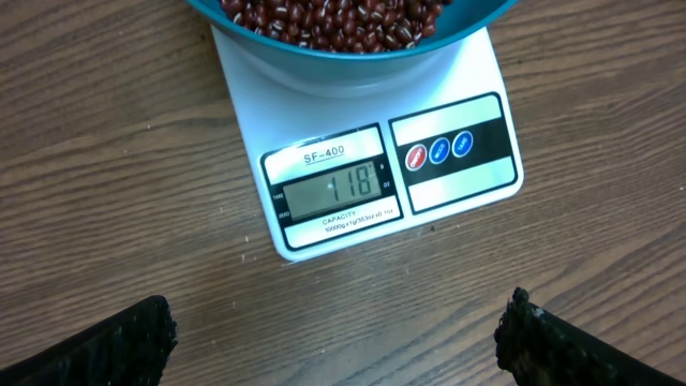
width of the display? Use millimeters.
Just about 20 millimeters.
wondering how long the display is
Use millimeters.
I'd put the display at 52 millimeters.
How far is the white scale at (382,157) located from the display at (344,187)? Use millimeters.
Just about 27 millimeters.
